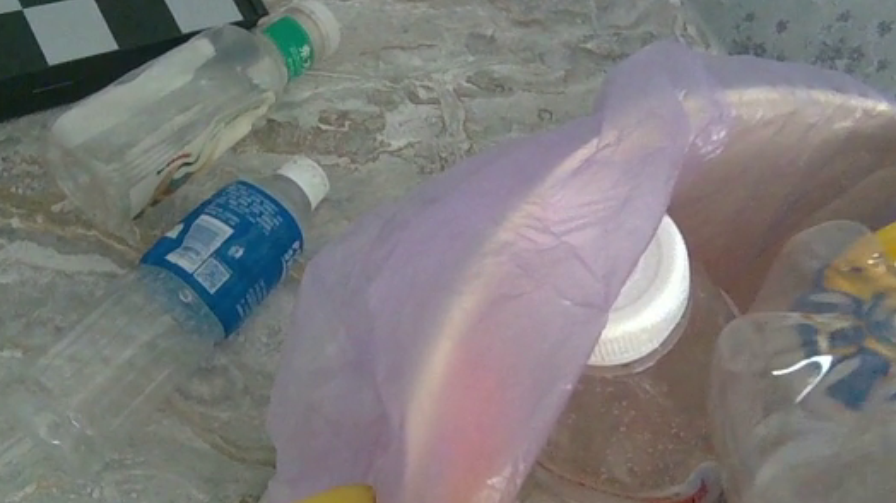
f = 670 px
Looking at this photo directly, which side of the picture is the white-capped bottle @ (147,130) on, left or right?
left
If you guide a person sharing the camera's view toward the white-capped bottle @ (147,130) by clock directions, with 12 straight ahead, is it closer to 3 o'clock or 9 o'clock?
9 o'clock
